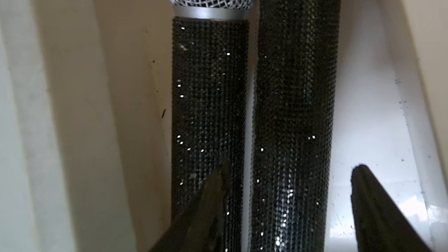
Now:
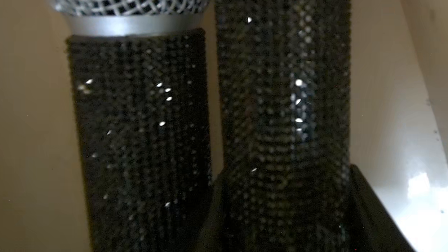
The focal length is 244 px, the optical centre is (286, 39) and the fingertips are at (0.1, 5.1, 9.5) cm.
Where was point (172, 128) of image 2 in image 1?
[228, 76]
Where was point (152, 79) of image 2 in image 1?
[221, 46]
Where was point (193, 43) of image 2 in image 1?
[243, 27]
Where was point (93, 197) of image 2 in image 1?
[180, 113]
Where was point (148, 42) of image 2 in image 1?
[221, 24]
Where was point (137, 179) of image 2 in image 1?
[206, 104]
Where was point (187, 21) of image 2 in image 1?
[241, 14]
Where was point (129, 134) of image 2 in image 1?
[205, 76]
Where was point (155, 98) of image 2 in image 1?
[221, 57]
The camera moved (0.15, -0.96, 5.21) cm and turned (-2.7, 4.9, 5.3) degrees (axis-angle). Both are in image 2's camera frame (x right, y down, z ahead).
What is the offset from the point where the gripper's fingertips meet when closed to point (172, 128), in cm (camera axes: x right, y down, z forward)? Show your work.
Same point in image 1: (228, 76)
Lens distortion: small
With the camera's turn undone = (228, 76) rotated by (2.7, -4.9, -5.3) degrees = (209, 71)
Parallax in y = 71 - 128 = -57 px
Pixels from centre = 71 - 39 = 32 px
Depth = (focal length × move down - pixels from centre × move ahead) / parallax = (244 × (-0.96) - 32 × 5.21) / (-57) = (-234.24 - 166.72) / (-57) = -400.96 / (-57) = 7.0 cm
Right of the camera ≈ -3.3 cm
Down from the camera ≈ 2.4 cm
Offset = (right, down, depth) - fingertips = (-3.3, 2.4, 7.0) - (0.1, 5.1, 9.5) = (-3.4, -2.7, -2.5) cm
Is that point where the fingertips would close? no
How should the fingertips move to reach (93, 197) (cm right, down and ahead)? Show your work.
Same point in image 1: (180, 113)
Lens distortion: small
With the camera's turn undone = (180, 113) rotated by (2.7, -4.9, -5.3) degrees = (163, 114)
Parallax in y = 114 - 197 = -83 px
Pixels from centre = 114 - 39 = 75 px
Depth = (focal length × move down - pixels from centre × move ahead) / parallax = (244 × (-0.96) - 75 × 5.21) / (-83) = (-234.24 - 390.75) / (-83) = -624.99 / (-83) = 7.5 cm
Right of the camera ≈ -6.0 cm
Down from the camera ≈ 4.6 cm
Offset = (right, down, depth) - fingertips = (-6.0, 4.6, 7.5) - (0.1, 5.1, 9.5) = (-6.1, -0.5, -2.0) cm
Is that point where the fingertips would close? no
